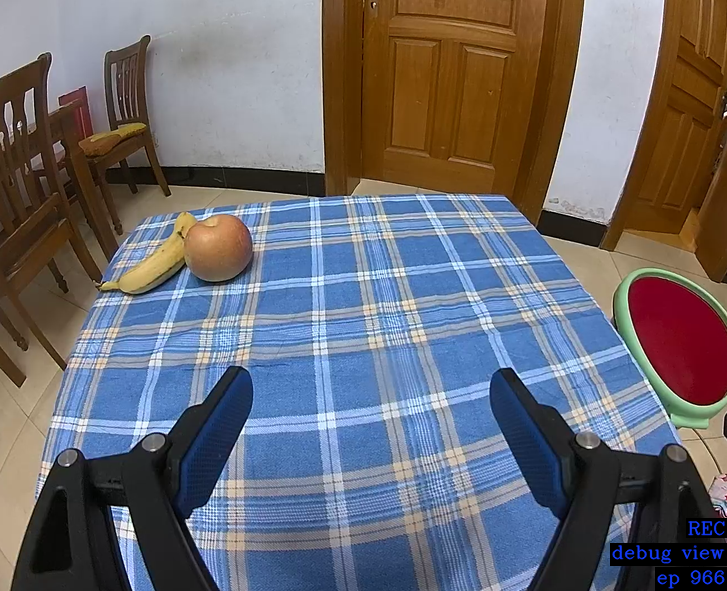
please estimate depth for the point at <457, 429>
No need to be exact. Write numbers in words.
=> twenty-three centimetres
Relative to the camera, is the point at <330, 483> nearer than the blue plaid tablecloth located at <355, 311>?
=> yes
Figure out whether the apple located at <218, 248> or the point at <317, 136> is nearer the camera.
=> the apple located at <218, 248>
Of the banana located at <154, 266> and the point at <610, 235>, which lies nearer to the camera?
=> the banana located at <154, 266>
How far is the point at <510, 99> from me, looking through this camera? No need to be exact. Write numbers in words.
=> one hundred twenty-one centimetres
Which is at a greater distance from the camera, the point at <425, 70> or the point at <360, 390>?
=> the point at <425, 70>
